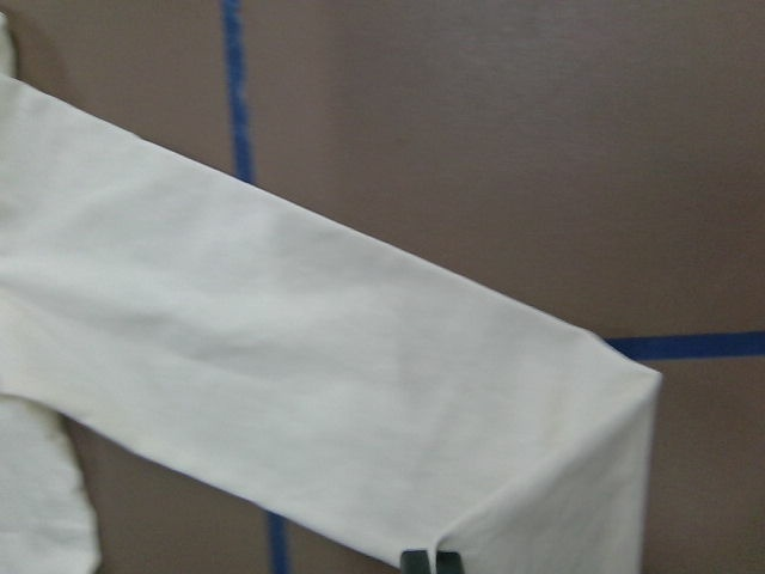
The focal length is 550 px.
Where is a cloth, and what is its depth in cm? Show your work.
Pixel: (264, 349)
Opposite edges: (243, 497), (359, 233)
Size in pixels = √((359 - 243)² + (497 - 233)²) = 288 px
Real size ≈ 13.9 cm
Depth = focal length × real size / size in pixels = 550 × 13.9 / 288 = 26.5 cm
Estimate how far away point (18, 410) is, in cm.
29.4
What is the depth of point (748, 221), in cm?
22.5
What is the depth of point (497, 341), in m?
0.243
